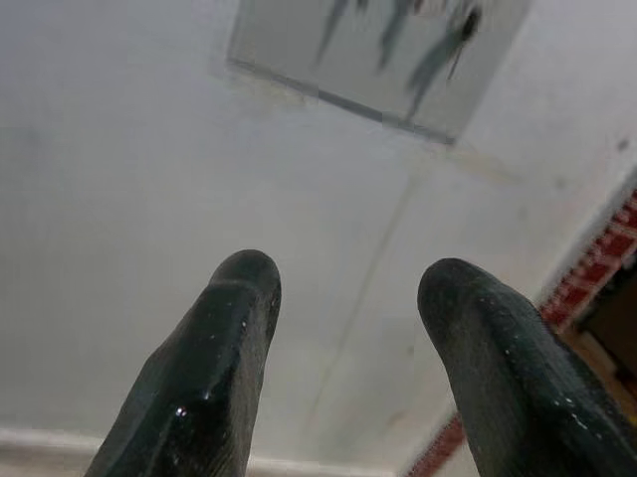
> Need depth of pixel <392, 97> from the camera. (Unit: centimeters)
49.8 cm
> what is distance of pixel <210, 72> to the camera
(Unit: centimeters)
46.9 cm
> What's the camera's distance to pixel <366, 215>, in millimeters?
593 mm
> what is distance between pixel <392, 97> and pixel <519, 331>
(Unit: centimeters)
47.4 cm
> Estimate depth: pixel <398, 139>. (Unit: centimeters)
53.2 cm
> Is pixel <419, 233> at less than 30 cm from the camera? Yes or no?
No
